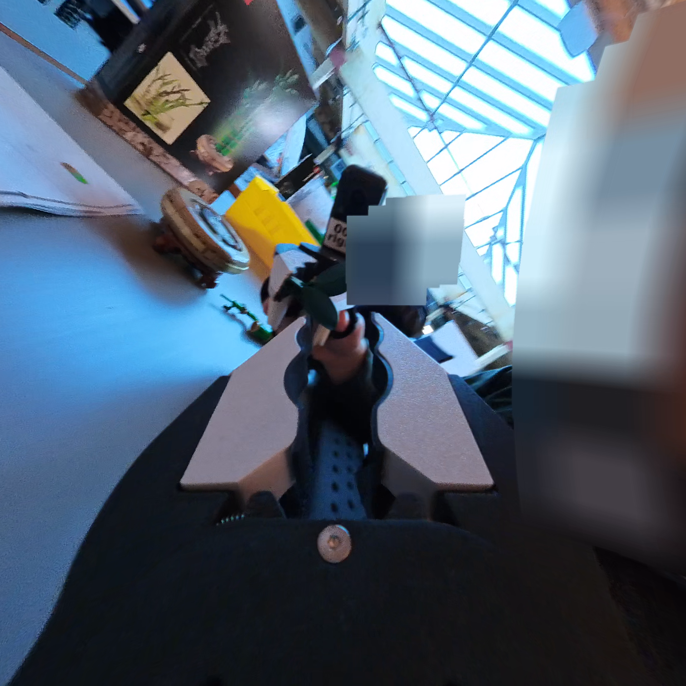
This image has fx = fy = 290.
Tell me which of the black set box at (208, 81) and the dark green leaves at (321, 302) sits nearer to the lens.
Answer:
dark green leaves
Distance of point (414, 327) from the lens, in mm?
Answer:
1040
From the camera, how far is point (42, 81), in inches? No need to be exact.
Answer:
12
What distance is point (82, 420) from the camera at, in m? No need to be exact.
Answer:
0.14
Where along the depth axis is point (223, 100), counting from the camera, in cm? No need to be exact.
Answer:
41
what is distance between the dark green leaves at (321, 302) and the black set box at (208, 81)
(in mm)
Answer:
432
